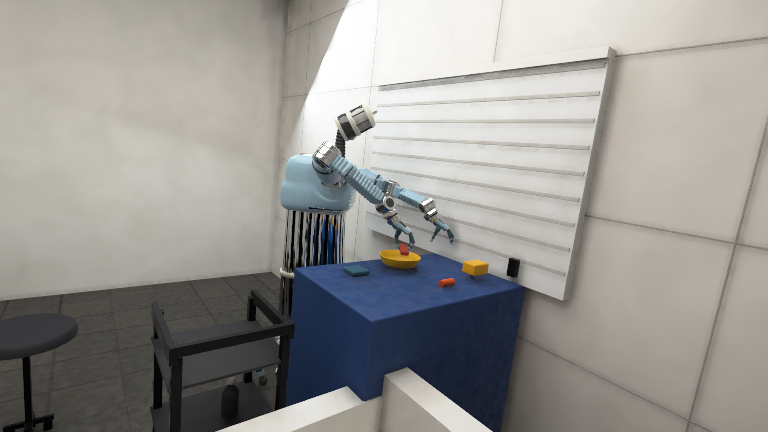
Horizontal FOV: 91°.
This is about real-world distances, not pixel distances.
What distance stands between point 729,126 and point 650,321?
0.677m

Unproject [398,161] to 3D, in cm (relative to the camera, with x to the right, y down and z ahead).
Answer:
(8.8, -33.2, 230.3)

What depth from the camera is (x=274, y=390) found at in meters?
2.100

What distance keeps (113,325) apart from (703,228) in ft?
10.735

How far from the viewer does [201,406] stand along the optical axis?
1.288 metres

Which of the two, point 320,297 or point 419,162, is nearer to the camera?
point 320,297

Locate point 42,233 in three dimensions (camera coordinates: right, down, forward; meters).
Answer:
(-2.557, 0.131, 2.833)

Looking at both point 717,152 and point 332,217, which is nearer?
point 717,152

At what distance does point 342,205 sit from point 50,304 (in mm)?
2504

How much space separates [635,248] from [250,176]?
325.8 centimetres

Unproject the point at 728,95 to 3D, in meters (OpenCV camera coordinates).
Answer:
(1.056, -0.370, 1.160)

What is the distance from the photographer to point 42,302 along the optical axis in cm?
280.8

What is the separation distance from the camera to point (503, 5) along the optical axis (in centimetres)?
177.5

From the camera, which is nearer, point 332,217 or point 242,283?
point 332,217

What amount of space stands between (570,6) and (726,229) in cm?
100.8

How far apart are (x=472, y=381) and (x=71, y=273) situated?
3.180 metres

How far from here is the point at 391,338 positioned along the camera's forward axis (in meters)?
1.209

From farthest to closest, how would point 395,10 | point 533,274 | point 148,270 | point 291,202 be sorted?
1. point 148,270
2. point 395,10
3. point 291,202
4. point 533,274

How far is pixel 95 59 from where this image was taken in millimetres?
2829

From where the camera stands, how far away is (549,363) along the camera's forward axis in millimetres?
1620

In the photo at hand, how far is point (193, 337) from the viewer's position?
1.245m

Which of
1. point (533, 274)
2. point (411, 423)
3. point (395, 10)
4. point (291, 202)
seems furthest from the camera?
point (395, 10)

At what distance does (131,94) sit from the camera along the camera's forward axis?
3.003 meters
